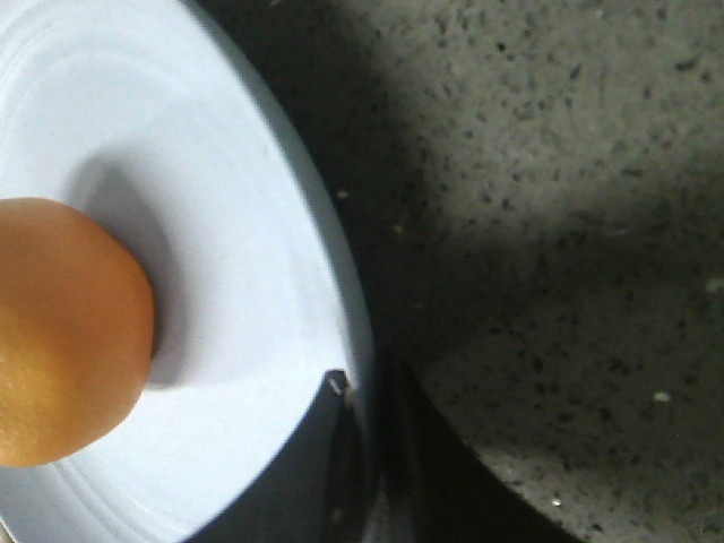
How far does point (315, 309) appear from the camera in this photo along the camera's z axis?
136mm

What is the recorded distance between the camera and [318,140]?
0.133 metres

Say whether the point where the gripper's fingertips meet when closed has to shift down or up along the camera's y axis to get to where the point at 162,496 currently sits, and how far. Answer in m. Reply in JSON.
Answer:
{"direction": "down", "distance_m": 0.050}

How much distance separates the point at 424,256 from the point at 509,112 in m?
0.035

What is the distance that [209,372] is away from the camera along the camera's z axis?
16.3 centimetres

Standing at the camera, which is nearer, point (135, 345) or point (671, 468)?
point (671, 468)

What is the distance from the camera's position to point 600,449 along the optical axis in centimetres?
11.0

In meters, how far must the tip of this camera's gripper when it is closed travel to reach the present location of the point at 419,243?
0.037

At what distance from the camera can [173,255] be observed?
15.9 centimetres

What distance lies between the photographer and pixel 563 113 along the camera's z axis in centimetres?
10.1

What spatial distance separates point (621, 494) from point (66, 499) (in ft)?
0.679

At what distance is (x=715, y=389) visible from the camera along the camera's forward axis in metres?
0.097

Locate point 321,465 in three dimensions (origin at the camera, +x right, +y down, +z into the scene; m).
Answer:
(-0.005, 0.029, 0.078)

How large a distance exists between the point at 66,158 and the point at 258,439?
10.4 cm

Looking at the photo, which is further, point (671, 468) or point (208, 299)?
point (208, 299)

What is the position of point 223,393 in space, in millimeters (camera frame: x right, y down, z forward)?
(-39, 39, 162)

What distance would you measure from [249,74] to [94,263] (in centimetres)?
6.6

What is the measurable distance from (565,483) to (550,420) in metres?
0.014

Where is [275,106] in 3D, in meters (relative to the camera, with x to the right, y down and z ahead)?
(-0.020, -0.036, 0.132)

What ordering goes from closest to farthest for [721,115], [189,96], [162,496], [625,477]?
1. [721,115]
2. [625,477]
3. [189,96]
4. [162,496]

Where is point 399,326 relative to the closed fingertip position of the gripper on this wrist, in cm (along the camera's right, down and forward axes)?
(0.7, -1.6, 1.5)

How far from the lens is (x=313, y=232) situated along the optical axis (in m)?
0.110

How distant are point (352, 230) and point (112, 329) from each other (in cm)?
7.0

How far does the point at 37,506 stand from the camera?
0.221m

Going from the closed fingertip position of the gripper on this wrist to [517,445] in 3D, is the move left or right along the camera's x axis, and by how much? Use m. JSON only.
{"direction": "right", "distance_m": 0.031}

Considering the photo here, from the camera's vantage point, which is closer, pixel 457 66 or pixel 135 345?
pixel 457 66

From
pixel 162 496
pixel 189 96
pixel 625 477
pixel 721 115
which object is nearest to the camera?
pixel 721 115
